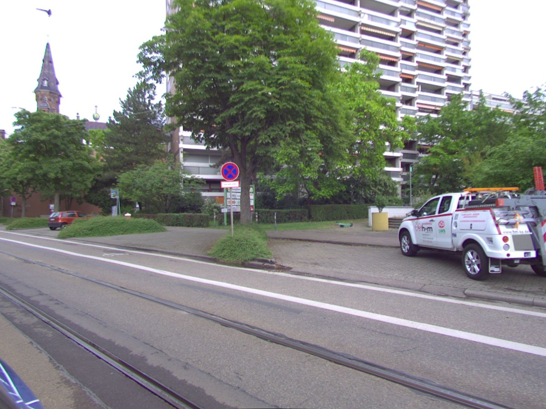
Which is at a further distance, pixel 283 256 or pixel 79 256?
pixel 79 256

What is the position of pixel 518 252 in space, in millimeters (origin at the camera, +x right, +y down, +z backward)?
(4547, 861, -6274)

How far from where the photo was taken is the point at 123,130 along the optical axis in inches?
1345

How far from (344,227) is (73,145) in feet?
87.8

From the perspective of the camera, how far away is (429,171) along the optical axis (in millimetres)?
38598

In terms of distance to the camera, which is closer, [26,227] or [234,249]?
[234,249]

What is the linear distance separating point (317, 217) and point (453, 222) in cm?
1853

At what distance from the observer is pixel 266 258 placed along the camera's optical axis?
32.1 feet

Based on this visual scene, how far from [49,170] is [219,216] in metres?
17.0

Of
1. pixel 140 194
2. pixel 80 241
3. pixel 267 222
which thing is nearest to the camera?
pixel 80 241

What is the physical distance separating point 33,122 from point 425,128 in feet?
124

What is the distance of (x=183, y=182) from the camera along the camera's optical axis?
2898cm

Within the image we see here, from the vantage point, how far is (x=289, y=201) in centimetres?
2828

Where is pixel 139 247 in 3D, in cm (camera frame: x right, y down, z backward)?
(-572, 179, -1460)

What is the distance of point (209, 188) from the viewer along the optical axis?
34834 mm

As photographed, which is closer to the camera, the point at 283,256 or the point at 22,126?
the point at 283,256

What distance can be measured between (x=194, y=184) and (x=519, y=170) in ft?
74.0

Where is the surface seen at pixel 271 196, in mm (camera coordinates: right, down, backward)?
(-136, -662, -28747)

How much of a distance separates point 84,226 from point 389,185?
22.7 meters

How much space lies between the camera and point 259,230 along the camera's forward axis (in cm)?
1438

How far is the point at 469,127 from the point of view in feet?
119

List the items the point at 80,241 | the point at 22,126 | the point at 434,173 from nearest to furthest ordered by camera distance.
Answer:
the point at 80,241 < the point at 22,126 < the point at 434,173

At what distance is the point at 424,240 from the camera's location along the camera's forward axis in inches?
360
